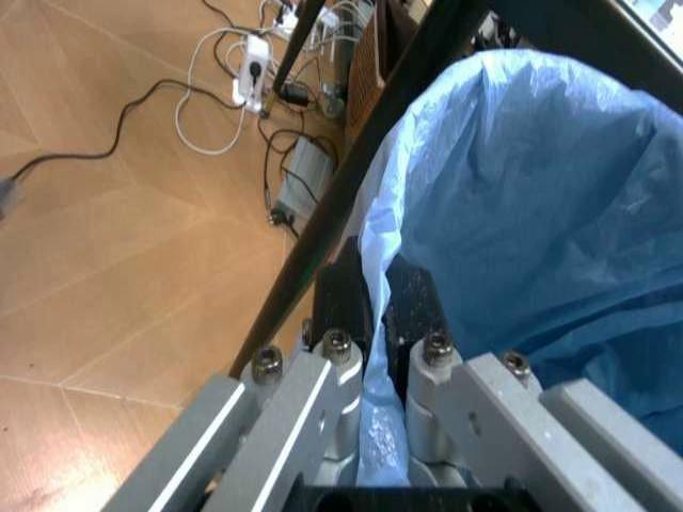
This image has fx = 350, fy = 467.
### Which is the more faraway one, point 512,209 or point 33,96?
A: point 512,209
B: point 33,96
B: point 33,96

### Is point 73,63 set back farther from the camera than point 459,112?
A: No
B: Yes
B: Yes

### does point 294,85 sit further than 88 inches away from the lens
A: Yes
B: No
B: No

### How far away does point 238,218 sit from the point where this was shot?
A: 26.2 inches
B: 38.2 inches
B: 38.2 inches

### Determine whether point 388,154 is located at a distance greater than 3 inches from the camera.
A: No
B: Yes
B: Yes

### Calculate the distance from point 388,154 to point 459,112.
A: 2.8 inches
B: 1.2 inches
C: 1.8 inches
C: 1.8 inches

